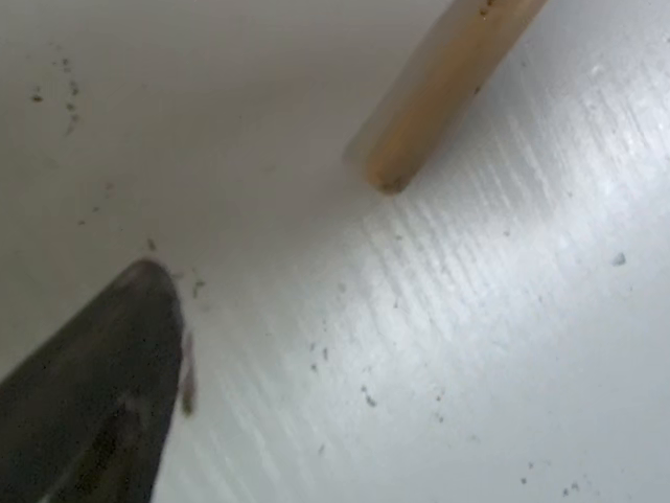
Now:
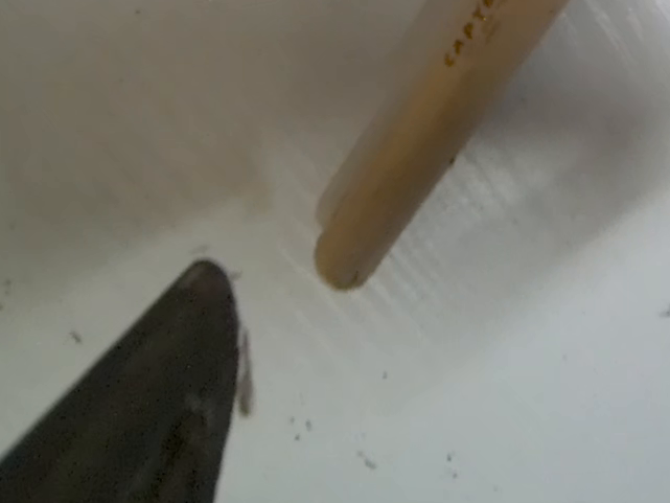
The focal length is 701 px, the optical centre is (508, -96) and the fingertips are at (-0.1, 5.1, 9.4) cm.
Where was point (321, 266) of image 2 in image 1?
[370, 169]
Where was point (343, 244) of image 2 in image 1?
[393, 148]
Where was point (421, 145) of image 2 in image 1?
[459, 73]
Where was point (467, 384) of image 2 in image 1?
[461, 316]
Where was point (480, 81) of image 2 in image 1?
[504, 27]
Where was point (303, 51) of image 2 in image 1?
[377, 5]
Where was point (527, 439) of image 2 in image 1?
[504, 381]
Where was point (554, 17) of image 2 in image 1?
out of view
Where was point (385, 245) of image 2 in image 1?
[424, 154]
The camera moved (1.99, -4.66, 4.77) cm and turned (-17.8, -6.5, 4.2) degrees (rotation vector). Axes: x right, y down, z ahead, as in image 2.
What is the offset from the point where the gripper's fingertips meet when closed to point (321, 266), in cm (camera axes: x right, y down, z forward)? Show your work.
Match in image 1: (370, 169)
Lens distortion: small
With the camera's turn undone = (370, 169) rotated by (17.8, 6.5, -4.2) degrees = (468, -57)
Parallax in y = -57 - 266 = -323 px
Pixels from centre = -57 - (-96) = 39 px
Depth = (focal length * move down - pixels from centre * move ahead) / parallax = (701 * (-4.66) - 39 * 4.77) / (-323) = (-3266.66 - 186.03) / (-323) = -3452.69 / (-323) = 10.7 cm
Right of the camera ≈ -2.9 cm
Down from the camera ≈ 5.2 cm
Offset = (right, down, depth) - fingertips = (-2.9, 5.2, 10.7) - (-0.1, 5.1, 9.4) = (-2.8, 0.1, 1.3) cm
Would closing now pinch that exact spot? maybe
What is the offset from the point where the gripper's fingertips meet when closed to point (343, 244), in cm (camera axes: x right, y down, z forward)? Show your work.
Match in image 1: (393, 148)
Lens distortion: small
With the camera's turn undone = (393, 148) rotated by (17.8, 6.5, -4.2) degrees = (487, -76)
Parallax in y = -76 - 244 = -320 px
Pixels from centre = -76 - (-96) = 20 px
Depth = (focal length * move down - pixels from centre * move ahead) / parallax = (701 * (-4.66) - 20 * 4.77) / (-320) = (-3266.66 - 95.4) / (-320) = -3362.06 / (-320) = 10.5 cm
Right of the camera ≈ -2.5 cm
Down from the camera ≈ 4.8 cm
Offset = (right, down, depth) - fingertips = (-2.5, 4.8, 10.5) - (-0.1, 5.1, 9.4) = (-2.4, -0.3, 1.1) cm
Would closing now pinch that exact spot? maybe
